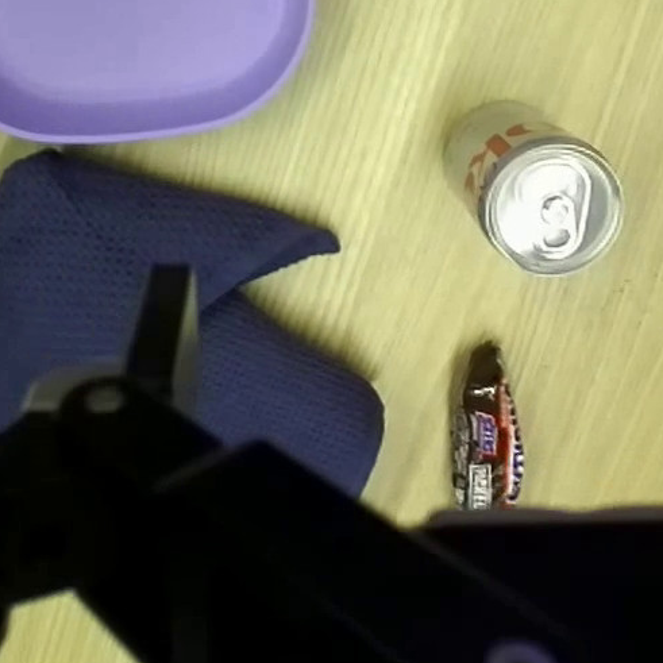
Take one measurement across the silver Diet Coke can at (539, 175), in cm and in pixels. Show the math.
True size ≈ 5.2 cm
Edges: (491, 242), (569, 135)
Apparent size = √((569 − 491)² + (242 − 135)²) = 132 px
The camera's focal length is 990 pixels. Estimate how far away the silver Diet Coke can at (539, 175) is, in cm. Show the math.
Distance = focal length × true size / apparent size = 990 × 5.2 / 132 = 39.0 cm
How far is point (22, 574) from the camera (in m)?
0.116
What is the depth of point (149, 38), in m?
0.476
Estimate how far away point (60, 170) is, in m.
0.470
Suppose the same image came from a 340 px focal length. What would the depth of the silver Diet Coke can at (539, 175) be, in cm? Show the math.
Distance = focal length × true size / apparent size = 340 × 5.2 / 132 = 13.4 cm
